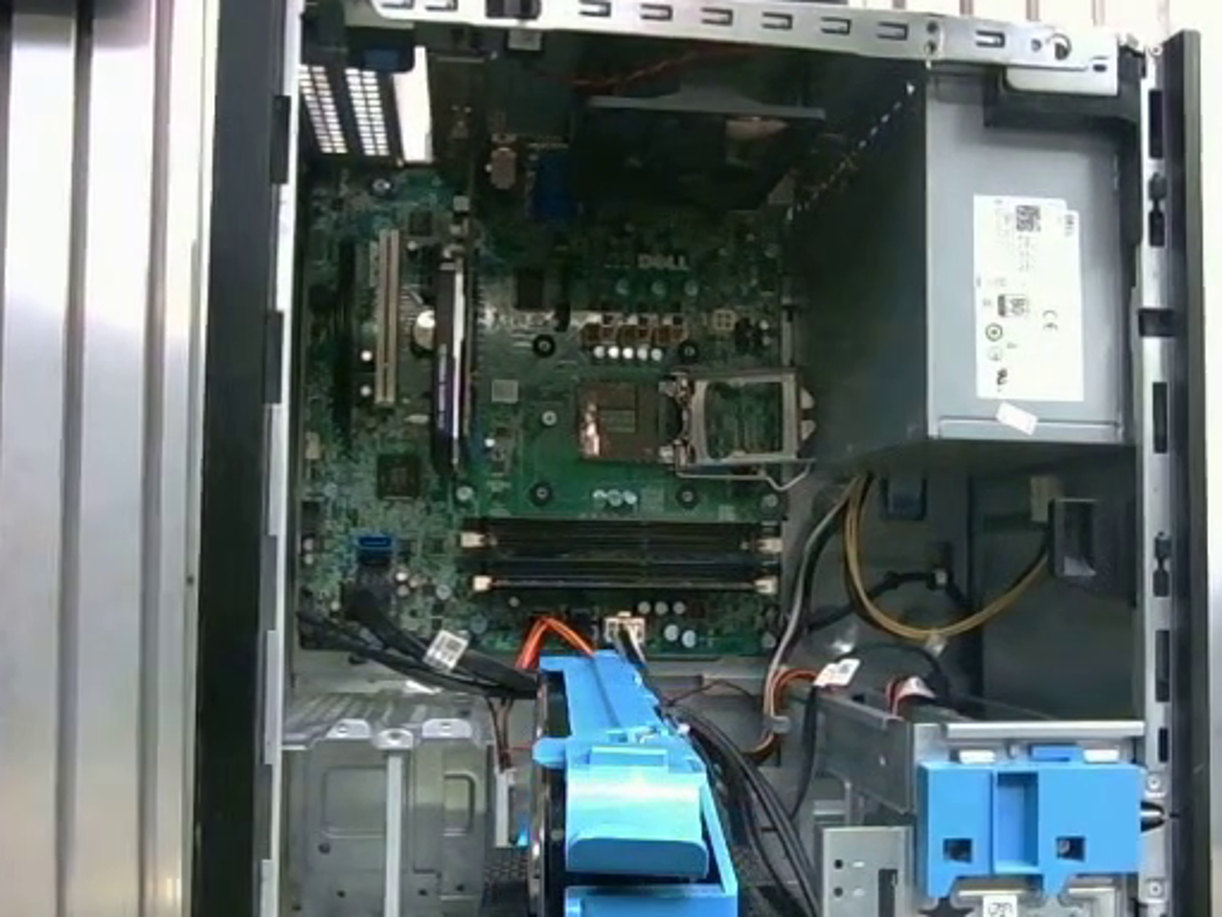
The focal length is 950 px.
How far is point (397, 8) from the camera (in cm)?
32.3
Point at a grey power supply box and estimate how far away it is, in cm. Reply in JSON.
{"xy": [965, 325], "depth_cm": 35.4}
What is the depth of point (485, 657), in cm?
40.5
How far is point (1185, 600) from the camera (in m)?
0.344
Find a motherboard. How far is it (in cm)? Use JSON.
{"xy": [554, 426], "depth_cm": 47.9}
